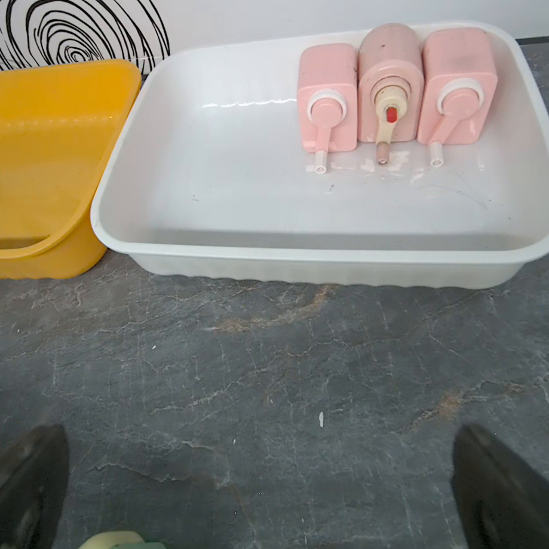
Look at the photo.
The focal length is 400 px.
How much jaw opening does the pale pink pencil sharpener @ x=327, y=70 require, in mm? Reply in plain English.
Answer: A grasp on the pale pink pencil sharpener @ x=327, y=70 requires a jaw opening of about 53 mm.
